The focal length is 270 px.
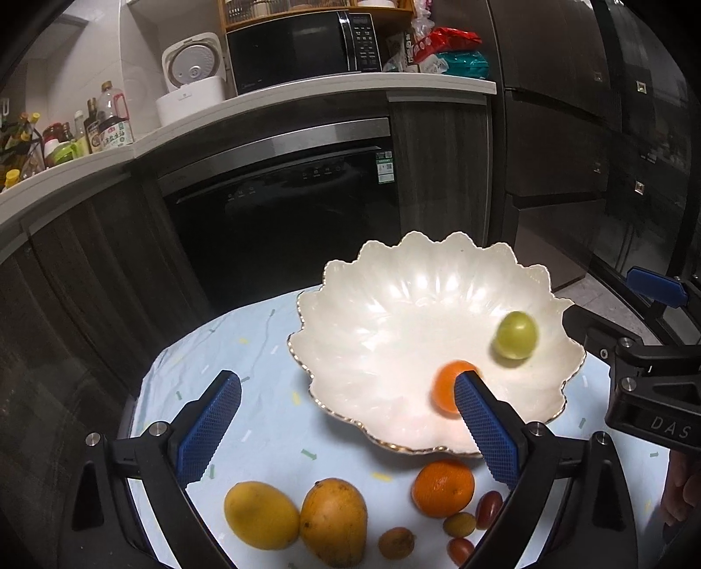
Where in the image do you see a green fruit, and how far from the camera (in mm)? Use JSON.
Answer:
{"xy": [516, 335], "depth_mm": 215}

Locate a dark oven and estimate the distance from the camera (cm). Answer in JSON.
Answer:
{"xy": [285, 210], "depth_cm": 63.2}

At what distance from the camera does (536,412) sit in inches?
6.10

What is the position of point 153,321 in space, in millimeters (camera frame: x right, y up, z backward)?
(-420, -54, -470)

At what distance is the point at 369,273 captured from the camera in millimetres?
333

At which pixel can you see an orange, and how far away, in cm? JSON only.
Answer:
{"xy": [445, 390], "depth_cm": 20.5}

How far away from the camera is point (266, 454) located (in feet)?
0.686

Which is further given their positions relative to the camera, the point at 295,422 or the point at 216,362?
the point at 216,362

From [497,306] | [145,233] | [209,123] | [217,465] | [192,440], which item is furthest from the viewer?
[145,233]

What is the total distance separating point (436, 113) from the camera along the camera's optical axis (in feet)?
1.819

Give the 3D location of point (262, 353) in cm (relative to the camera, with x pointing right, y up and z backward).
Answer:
(-10.3, -6.8, -31.0)

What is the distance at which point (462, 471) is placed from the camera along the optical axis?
0.148 m

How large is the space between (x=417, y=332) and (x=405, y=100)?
0.575 metres

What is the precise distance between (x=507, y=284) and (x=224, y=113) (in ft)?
1.998

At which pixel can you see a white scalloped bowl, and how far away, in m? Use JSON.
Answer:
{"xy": [394, 315], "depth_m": 0.323}

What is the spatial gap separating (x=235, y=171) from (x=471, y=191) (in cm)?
66.7

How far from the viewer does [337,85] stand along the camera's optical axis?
454 mm

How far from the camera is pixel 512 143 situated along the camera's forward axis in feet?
1.849

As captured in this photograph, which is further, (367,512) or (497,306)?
(497,306)

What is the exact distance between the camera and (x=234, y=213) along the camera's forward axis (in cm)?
60.0

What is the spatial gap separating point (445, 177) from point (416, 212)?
5.34 inches
